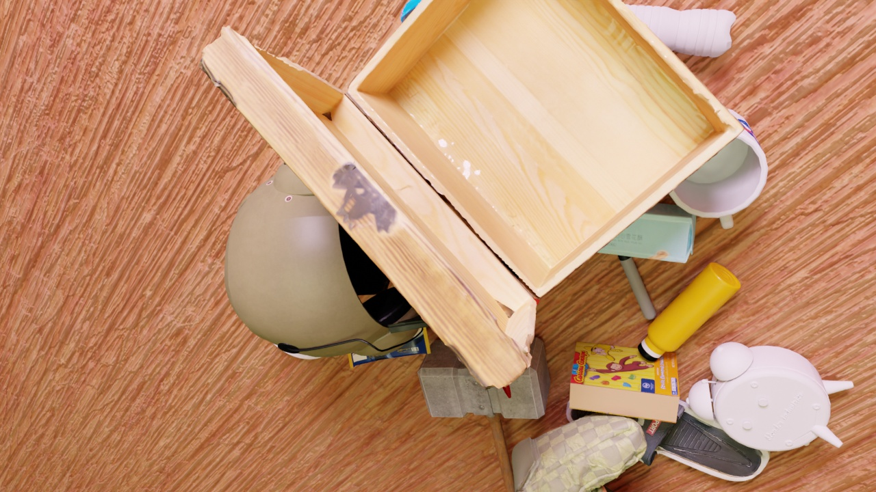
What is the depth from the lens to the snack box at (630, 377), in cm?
79.8
